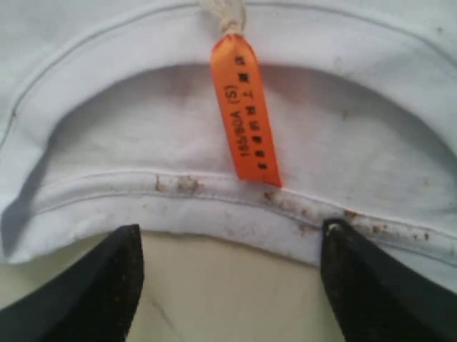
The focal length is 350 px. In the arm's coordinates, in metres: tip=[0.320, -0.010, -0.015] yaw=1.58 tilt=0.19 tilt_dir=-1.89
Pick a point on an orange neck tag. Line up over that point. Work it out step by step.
Orange neck tag: pixel (245, 107)
Going straight down, the gripper lands at: (235, 236)
Error right in the picture ≈ 0.004 m
Error up in the picture ≈ 0.049 m
Picture right, in the arm's axes = (cos(yaw), sin(yaw)) = (cos(1.58), sin(1.58)) = (-0.009, 1.000)
Picture up, in the arm's axes = (-sin(yaw), cos(yaw)) = (-1.000, -0.009)
Move = error right × picture right + error up × picture up = 0.004 × (-0.009, 1.000) + 0.049 × (-1.000, -0.009) = (-0.049, 0.004) m
New position = tip + move = (0.320, -0.010) + (-0.049, 0.004) = (0.271, -0.006) m
Length of the move = √((-0.049)² + 0.004²) = 0.049 m
Lined up before the move (within 0.02 m)? 0.049 ≥ 0.02, so no
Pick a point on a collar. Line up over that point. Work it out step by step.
Collar: pixel (213, 207)
Going straight down, the gripper lands at: (235, 236)
Error right in the picture ≈ -0.008 m
Error up in the picture ≈ 0.011 m
Picture right, in the arm's axes = (cos(yaw), sin(yaw)) = (cos(1.58), sin(1.58)) = (-0.009, 1.000)
Picture up, in the arm's axes = (-sin(yaw), cos(yaw)) = (-1.000, -0.009)
Move = error right × picture right + error up × picture up = -0.008 × (-0.009, 1.000) + 0.011 × (-1.000, -0.009) = (-0.011, -0.008) m
New position = tip + move = (0.320, -0.010) + (-0.011, -0.008) = (0.309, -0.018) m
Length of the move = √((-0.011)² + (-0.008)²) = 0.014 m
Lined up before the move (within 0.02 m)? 0.014 < 0.02, so yes
